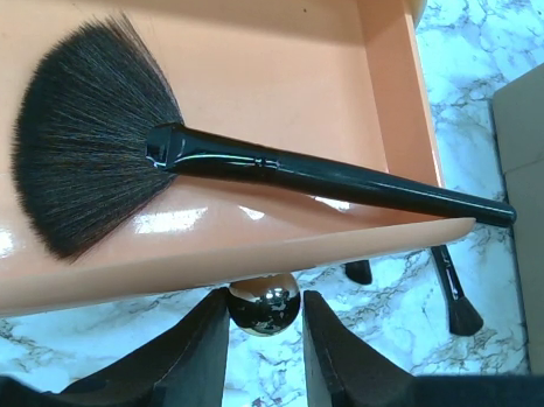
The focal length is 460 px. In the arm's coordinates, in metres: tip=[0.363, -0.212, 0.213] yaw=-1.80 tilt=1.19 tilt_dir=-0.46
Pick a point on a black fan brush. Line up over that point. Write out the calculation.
Black fan brush: at (104, 142)
Going straight down, the gripper lands at: (133, 331)
Error right in the image ≈ -0.052 m
Error up in the image ≈ 0.051 m
Image right, in the arm's axes = (cos(yaw), sin(yaw)) = (cos(-1.80), sin(-1.80)) = (-0.227, -0.974)
Image up, in the arm's axes = (-sin(yaw), cos(yaw)) = (0.974, -0.227)
Move = error right * image right + error up * image up = -0.052 * (-0.227, -0.974) + 0.051 * (0.974, -0.227) = (0.061, 0.039) m
Target = tip + move = (0.363, -0.212) + (0.061, 0.039) = (0.424, -0.173) m
Distance to move = sqrt(0.061^2 + 0.039^2) = 0.072 m
Lined up before the move (within 0.02 m)? 0.072 >= 0.02, so no
